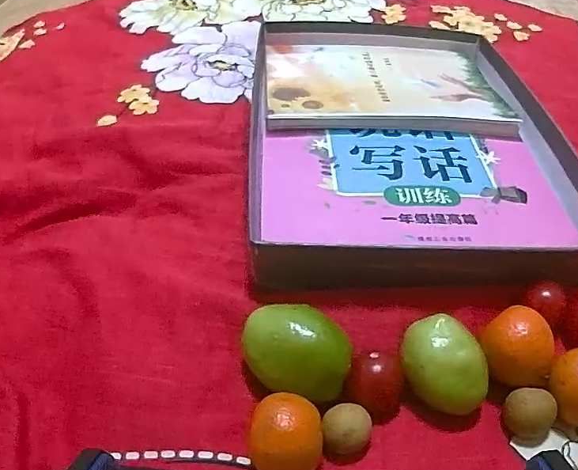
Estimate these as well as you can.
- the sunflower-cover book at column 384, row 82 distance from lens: 15.9 in.
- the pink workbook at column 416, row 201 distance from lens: 12.2 in.
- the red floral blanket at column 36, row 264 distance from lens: 10.9 in.
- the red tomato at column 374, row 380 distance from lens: 8.5 in.
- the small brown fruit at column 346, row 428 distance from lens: 7.9 in.
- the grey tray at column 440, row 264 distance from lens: 9.9 in.
